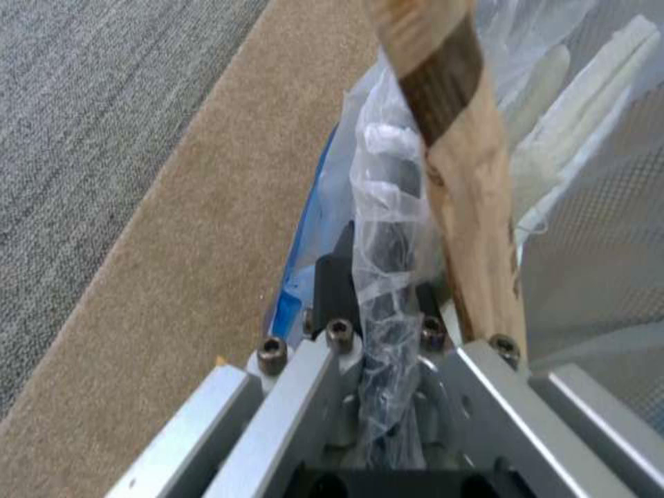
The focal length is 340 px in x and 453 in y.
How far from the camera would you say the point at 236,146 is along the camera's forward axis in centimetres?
43.0

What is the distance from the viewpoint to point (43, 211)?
1.186 feet

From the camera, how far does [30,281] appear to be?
0.34m

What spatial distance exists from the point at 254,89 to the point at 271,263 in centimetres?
19.7

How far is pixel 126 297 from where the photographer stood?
1.145 ft

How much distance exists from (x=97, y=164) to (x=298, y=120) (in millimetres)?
247

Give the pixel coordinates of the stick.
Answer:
(469, 207)

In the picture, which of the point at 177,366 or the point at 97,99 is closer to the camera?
the point at 177,366

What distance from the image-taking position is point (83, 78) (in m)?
0.42

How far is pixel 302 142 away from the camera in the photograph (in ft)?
1.48

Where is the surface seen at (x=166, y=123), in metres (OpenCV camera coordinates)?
(-0.209, -0.123, 0.424)

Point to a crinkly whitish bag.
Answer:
[388, 172]

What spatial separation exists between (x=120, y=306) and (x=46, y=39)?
0.31 meters

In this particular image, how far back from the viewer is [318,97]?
18.91 inches

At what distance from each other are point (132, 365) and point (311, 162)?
0.27 metres

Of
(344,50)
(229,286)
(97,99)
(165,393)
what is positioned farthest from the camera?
(344,50)

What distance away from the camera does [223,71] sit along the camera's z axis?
46.5cm

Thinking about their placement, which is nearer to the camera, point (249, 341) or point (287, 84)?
point (249, 341)

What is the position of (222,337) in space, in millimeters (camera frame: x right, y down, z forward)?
(-115, 67, 353)
